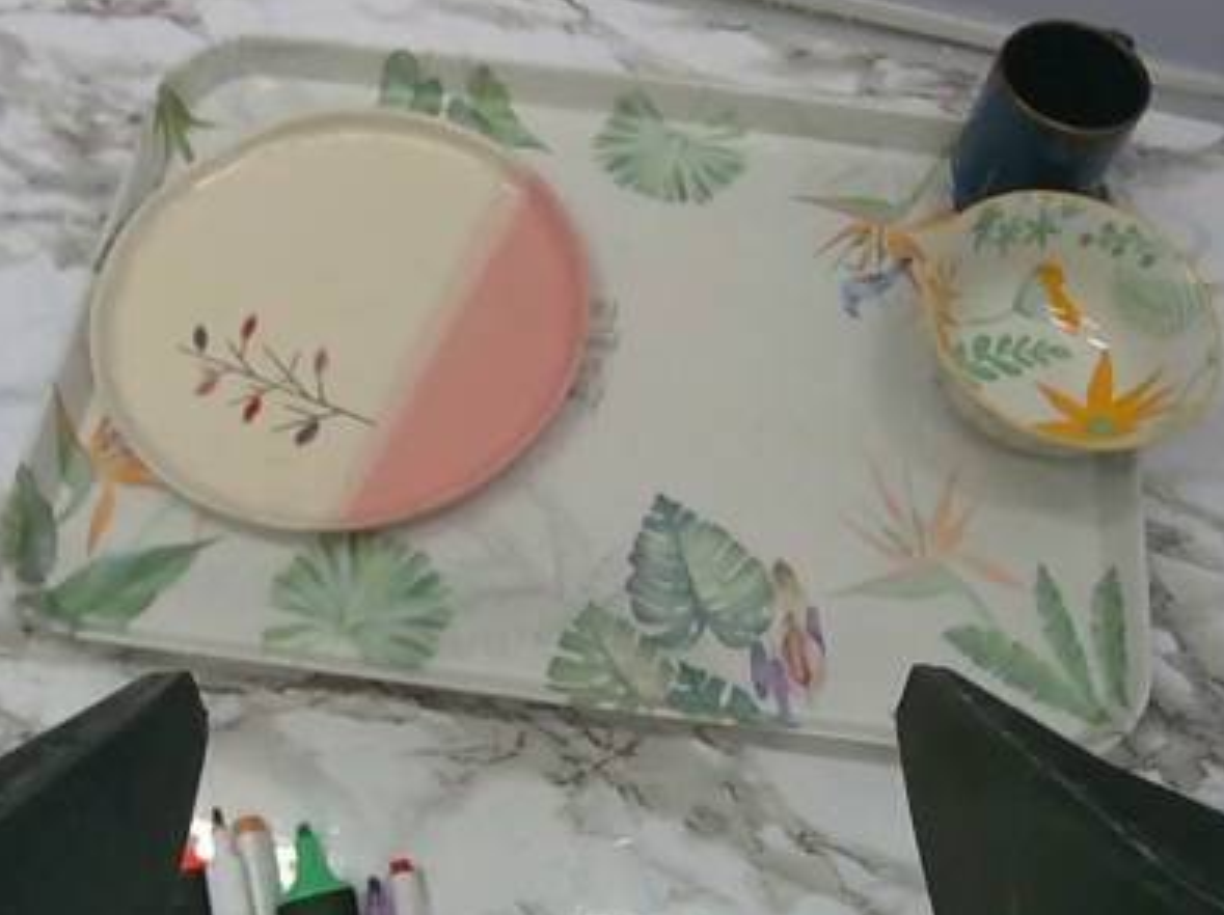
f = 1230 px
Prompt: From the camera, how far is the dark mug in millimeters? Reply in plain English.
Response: The dark mug appears at a camera distance of 529 mm.

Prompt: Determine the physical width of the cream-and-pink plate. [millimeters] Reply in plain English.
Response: From the image, the width of the cream-and-pink plate is estimated at 209 mm.

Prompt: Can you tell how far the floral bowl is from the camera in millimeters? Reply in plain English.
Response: The z-distance from the camera to the floral bowl is 525 mm.

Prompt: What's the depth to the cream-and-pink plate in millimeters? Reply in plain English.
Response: The distance from the camera to the cream-and-pink plate is 516 mm.

